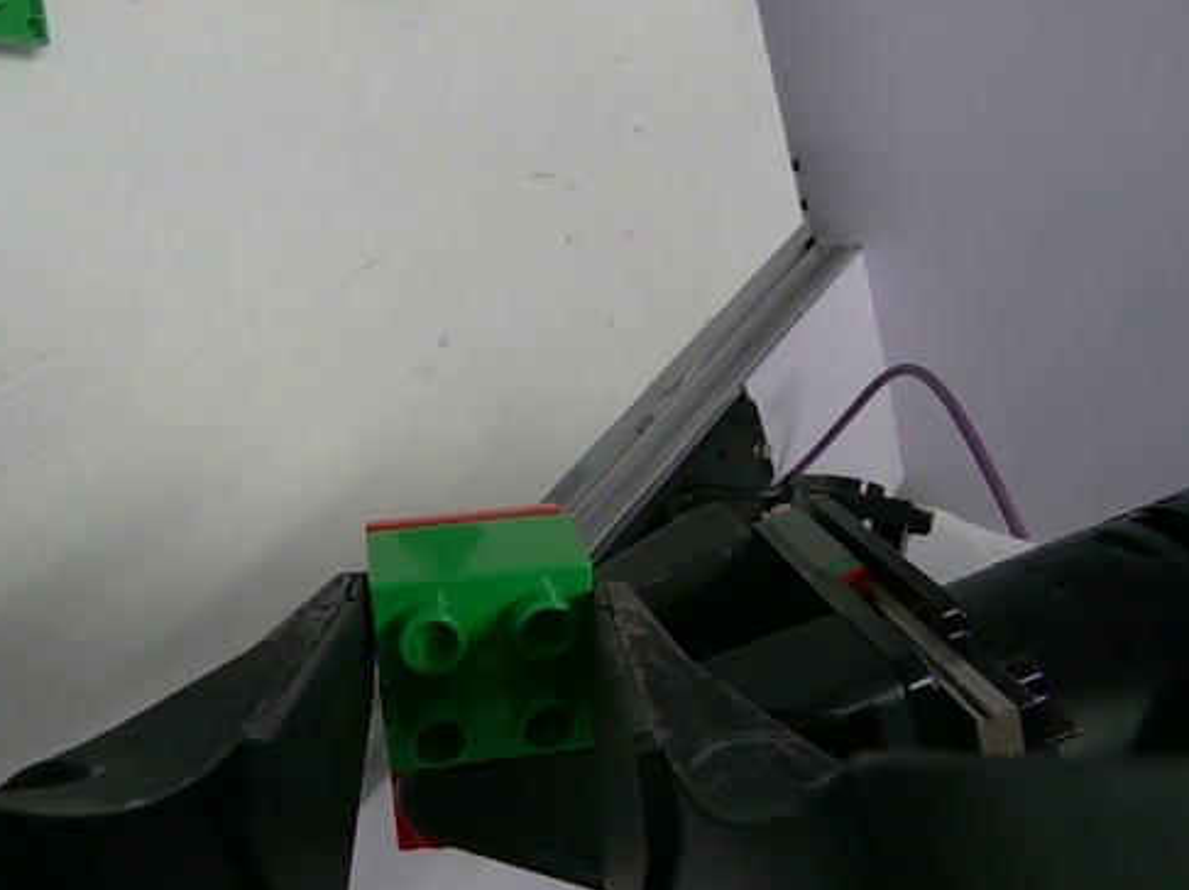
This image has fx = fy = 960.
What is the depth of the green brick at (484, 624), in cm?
14.6
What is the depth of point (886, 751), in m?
0.146
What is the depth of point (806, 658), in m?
0.152
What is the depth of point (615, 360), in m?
0.533
